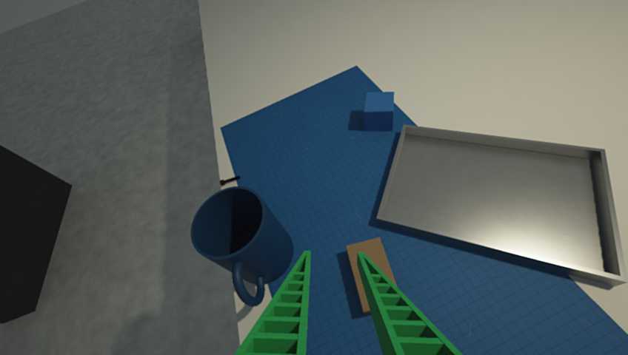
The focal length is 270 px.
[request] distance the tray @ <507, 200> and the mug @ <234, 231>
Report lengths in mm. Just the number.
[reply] 364
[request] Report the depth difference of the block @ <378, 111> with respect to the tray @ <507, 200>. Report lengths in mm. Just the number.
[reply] 76
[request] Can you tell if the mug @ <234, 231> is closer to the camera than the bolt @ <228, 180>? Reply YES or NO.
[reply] YES
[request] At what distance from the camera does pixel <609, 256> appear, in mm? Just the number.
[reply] 291
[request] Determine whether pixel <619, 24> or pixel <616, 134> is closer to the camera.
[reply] pixel <616, 134>
